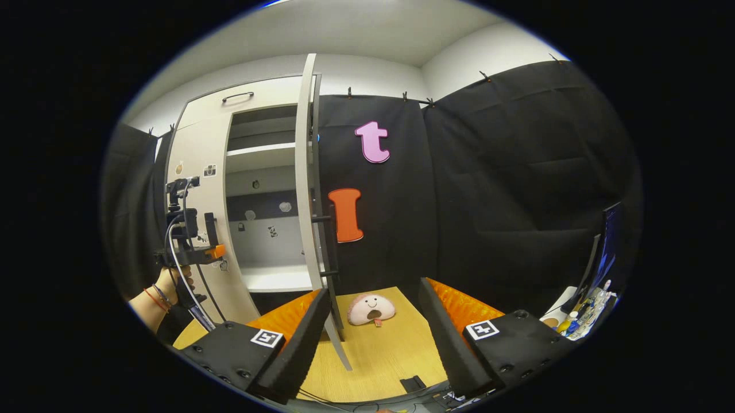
**Question:** Find the depth of the round plush toy near (372, 309). (in centimetres) Digits only.
**Answer:** 67.6

**Question:** Find the depth of the spot at pixel (298, 103). (in centimetres) Digits only.
**Answer:** 21.0

**Question:** Find the depth of the spot at pixel (428, 164). (in centimetres) Digits only.
**Answer:** 98.1

**Question:** Find the depth of the spot at pixel (434, 174). (in centimetres) Digits only.
**Answer:** 101.5

